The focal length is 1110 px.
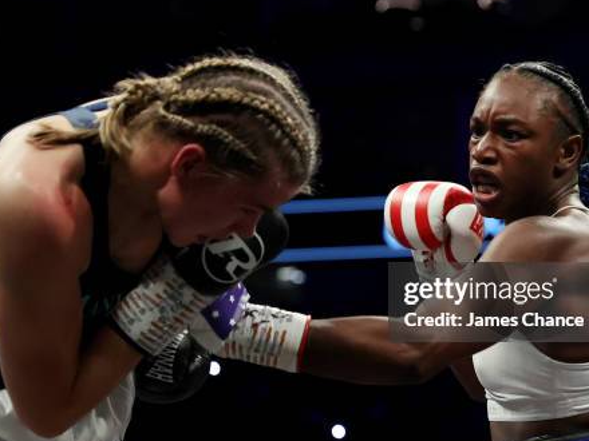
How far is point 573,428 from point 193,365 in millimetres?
716

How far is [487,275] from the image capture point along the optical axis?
206cm

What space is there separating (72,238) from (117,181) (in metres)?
0.13

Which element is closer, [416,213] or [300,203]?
[416,213]

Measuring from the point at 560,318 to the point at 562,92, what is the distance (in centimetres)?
47

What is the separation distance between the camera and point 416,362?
6.72ft

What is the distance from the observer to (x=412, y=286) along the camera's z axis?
242 cm

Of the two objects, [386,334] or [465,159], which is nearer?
[386,334]

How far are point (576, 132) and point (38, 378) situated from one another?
120cm

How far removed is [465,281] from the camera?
82.3 inches

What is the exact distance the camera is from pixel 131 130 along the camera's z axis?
166 centimetres

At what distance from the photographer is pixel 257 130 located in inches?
64.1

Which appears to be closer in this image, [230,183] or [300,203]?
[230,183]

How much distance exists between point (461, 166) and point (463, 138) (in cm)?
13

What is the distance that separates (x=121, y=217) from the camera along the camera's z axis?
1697mm

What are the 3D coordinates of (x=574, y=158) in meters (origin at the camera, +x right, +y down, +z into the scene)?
(0.57, -0.13, 2.24)

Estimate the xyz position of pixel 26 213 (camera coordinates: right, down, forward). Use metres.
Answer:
(-0.37, -0.01, 1.54)

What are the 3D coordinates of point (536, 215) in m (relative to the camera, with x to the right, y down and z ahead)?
(0.47, -0.01, 2.17)

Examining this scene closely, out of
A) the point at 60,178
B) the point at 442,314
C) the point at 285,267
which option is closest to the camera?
the point at 60,178

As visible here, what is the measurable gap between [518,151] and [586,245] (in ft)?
0.79

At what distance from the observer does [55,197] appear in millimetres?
1565

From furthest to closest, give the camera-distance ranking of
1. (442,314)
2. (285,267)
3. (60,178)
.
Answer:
(285,267)
(442,314)
(60,178)

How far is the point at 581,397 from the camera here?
2.06 metres
